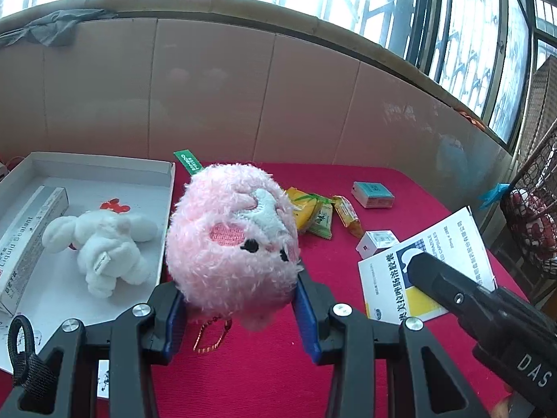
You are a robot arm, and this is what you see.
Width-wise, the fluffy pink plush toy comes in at 5.4 centimeters.
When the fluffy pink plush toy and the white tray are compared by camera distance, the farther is the white tray.
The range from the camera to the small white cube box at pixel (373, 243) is 28.0 centimeters.
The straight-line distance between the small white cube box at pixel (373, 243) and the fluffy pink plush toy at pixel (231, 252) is 26.1 centimeters.
